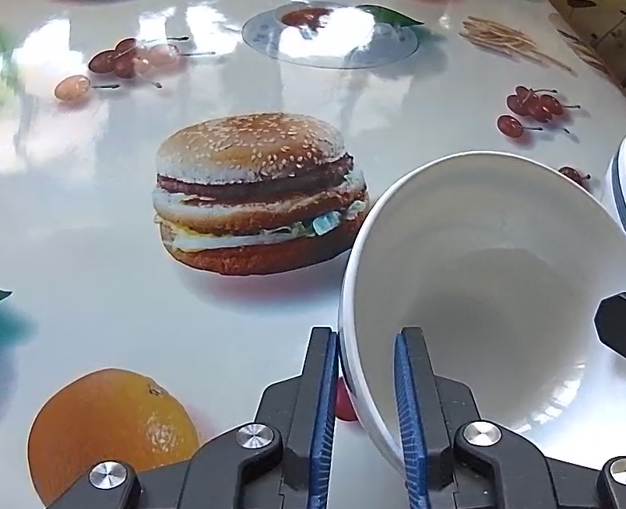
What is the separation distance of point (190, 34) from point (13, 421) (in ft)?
0.70

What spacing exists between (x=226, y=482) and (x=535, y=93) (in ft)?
0.99

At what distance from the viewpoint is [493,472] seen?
2.63 inches

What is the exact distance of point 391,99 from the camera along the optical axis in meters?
0.25

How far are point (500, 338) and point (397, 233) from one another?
0.06 metres

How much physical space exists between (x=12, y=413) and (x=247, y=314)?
100mm

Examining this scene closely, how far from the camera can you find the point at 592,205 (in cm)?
14.0

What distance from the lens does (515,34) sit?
0.31 m

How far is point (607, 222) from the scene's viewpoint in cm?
13.9

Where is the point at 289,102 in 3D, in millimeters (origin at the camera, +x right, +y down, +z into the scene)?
(-13, -76, 233)

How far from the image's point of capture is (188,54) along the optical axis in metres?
0.23

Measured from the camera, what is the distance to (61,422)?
0.483 ft

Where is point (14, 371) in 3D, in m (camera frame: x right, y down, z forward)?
(-0.112, 0.045, 0.150)

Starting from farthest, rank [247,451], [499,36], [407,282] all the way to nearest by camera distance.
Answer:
[499,36] → [407,282] → [247,451]

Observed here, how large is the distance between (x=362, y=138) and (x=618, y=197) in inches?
4.96

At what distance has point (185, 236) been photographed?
189 millimetres

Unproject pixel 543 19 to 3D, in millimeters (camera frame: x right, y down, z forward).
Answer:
(193, -199, 337)

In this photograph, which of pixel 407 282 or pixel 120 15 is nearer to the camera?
pixel 407 282

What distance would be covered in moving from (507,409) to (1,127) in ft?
0.82

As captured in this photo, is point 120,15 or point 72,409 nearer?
point 72,409

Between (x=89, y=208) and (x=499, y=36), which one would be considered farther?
(x=499, y=36)

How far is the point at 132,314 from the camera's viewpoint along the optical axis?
0.560ft

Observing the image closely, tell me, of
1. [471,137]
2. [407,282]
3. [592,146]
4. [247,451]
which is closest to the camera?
[247,451]
